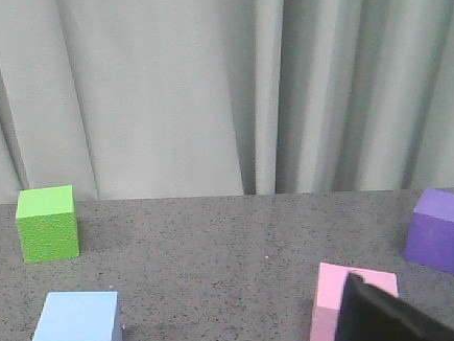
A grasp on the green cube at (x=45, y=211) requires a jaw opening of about 6.1 cm.
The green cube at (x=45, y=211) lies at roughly 54.9 cm from the camera.
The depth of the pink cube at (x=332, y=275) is 44.1 cm.
